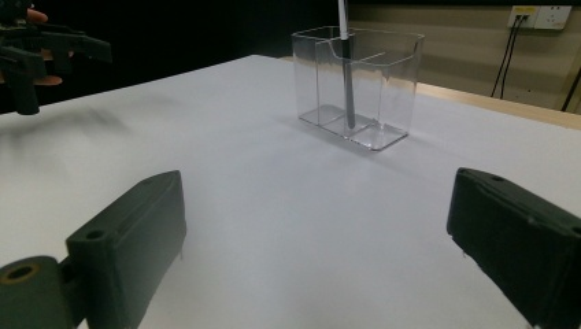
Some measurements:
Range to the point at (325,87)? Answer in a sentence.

It's about 31.1 cm away.

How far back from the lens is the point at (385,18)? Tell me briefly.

About 149.5 cm.

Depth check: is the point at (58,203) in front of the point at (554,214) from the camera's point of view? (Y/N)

N.

